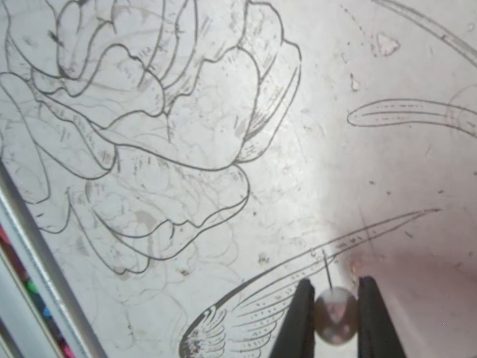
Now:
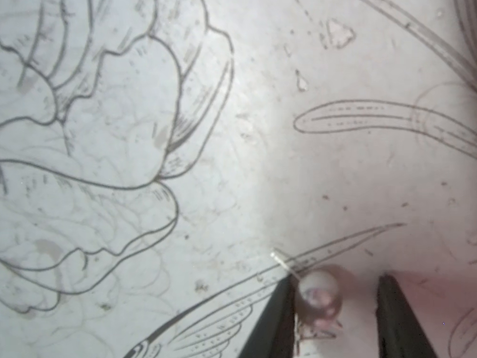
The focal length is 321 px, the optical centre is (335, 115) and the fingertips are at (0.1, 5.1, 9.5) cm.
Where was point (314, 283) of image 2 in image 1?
[360, 262]
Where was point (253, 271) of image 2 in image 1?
[308, 247]
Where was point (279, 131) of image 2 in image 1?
[334, 124]
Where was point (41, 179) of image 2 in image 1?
[146, 160]
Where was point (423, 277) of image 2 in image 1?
[458, 260]
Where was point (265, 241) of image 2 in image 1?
[319, 220]
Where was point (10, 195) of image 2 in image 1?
[122, 173]
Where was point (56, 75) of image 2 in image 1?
[166, 78]
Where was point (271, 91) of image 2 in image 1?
[330, 91]
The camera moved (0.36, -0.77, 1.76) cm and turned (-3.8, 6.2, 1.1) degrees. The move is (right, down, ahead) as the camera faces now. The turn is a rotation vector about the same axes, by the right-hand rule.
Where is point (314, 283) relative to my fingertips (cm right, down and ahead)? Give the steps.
Match in image 1: (360, 262)
Lens distortion: small
Corrected for the turn = (360, 262) rotated by (3.8, -6.2, -1.1) degrees = (328, 236)
Shift in y = 236 - 283 = -47 px
Pixels from centre = 236 - 115 = 121 px
Depth = (focal length · move down - pixels from centre · move ahead) / shift = (321 · (-0.77) - 121 · 1.76) / (-47) = (-247.17 - 212.96) / (-47) = -460.13 / (-47) = 9.8 cm
Right of the camera ≈ -0.6 cm
Down from the camera ≈ 4.8 cm
From the fingertips = (right, down, depth) - fingertips = (-0.6, 4.8, 9.8) - (0.1, 5.1, 9.5) = (-0.7, -0.3, 0.3) cm
Between the fingers? yes
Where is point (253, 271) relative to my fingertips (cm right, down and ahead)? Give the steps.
Match in image 1: (308, 247)
Lens distortion: small
Corrected for the turn = (308, 247) rotated by (3.8, -6.2, -1.1) degrees = (276, 225)
Shift in y = 225 - 271 = -46 px
Pixels from centre = 225 - 115 = 110 px
Depth = (focal length · move down - pixels from centre · move ahead) / shift = (321 · (-0.77) - 110 · 1.76) / (-46) = (-247.17 - 193.6) / (-46) = -440.77 / (-46) = 9.6 cm
Right of the camera ≈ -2.4 cm
Down from the camera ≈ 4.4 cm
From the fingertips = (right, down, depth) - fingertips = (-2.4, 4.4, 9.6) - (0.1, 5.1, 9.5) = (-2.5, -0.7, 0.1) cm
Between the fingers? maybe
